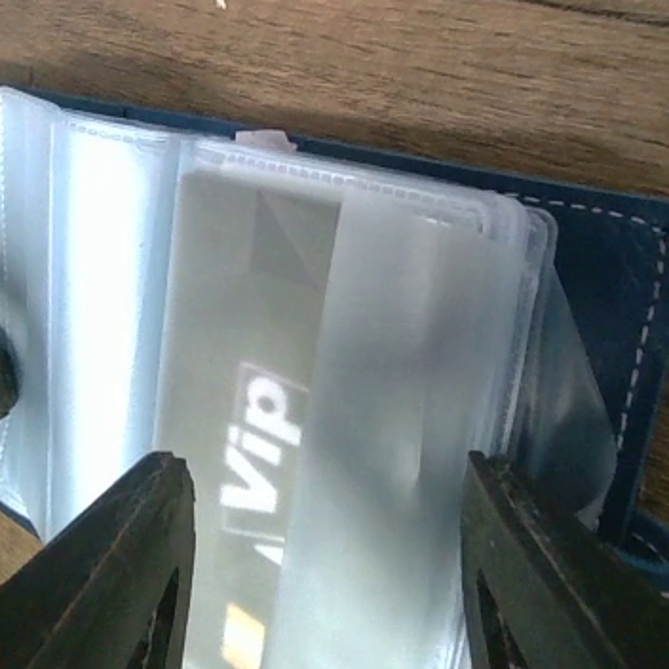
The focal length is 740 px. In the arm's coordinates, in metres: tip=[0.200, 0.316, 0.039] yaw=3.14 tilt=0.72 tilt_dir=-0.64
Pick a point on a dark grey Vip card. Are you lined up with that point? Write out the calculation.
Dark grey Vip card: at (249, 242)
Going straight down, the gripper lands at: (365, 478)
Gap right in the image ≈ -0.021 m
Gap up in the image ≈ 0.032 m
Image right, in the arm's axes = (cos(yaw), sin(yaw)) = (cos(3.14), sin(3.14)) = (-1.000, 0.002)
Image up, in the arm's axes = (-sin(yaw), cos(yaw)) = (-0.002, -1.000)
Move = gap right × image right + gap up × image up = -0.021 × (-1.000, 0.002) + 0.032 × (-0.002, -1.000) = (0.021, -0.032) m
Target = tip + move = (0.200, 0.316) + (0.021, -0.032) = (0.221, 0.284) m
Distance to move = √(0.021² + (-0.032)²) = 0.038 m
Lined up (within 0.02 m)? 0.038 ≥ 0.02, so no
